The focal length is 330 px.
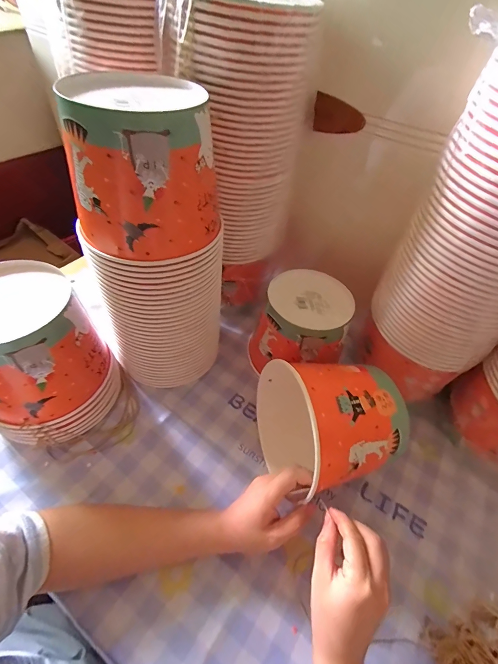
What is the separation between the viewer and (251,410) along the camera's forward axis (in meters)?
0.507

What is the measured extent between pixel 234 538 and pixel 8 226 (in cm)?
101.0

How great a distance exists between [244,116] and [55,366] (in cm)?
35.6

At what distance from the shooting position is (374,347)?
0.482 meters

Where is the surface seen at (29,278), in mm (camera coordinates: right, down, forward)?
(-261, -64, 395)

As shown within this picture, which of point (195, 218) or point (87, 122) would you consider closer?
point (87, 122)

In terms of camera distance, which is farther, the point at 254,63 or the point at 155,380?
the point at 155,380

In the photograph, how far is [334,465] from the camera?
0.343m

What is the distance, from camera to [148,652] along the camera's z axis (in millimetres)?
332

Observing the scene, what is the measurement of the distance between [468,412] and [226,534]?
14.22 inches

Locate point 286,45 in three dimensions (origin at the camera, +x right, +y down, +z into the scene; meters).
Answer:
(0.039, -0.298, 0.329)

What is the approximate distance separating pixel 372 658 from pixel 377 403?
0.253 metres

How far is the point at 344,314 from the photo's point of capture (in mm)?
468

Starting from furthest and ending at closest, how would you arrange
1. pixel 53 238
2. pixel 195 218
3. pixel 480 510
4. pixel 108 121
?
1. pixel 53 238
2. pixel 480 510
3. pixel 195 218
4. pixel 108 121

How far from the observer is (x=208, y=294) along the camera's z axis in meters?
0.475

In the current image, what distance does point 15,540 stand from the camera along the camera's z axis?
0.309 metres

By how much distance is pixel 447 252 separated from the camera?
0.321 meters

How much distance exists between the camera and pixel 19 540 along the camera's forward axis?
0.313 metres

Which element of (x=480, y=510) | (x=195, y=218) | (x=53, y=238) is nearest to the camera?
(x=195, y=218)

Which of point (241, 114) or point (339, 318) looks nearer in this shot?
point (241, 114)

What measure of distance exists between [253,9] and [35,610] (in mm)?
761

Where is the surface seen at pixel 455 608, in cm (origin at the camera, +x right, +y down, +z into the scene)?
(23.1, 30.8, 37.2)

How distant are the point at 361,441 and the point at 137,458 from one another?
0.290 metres
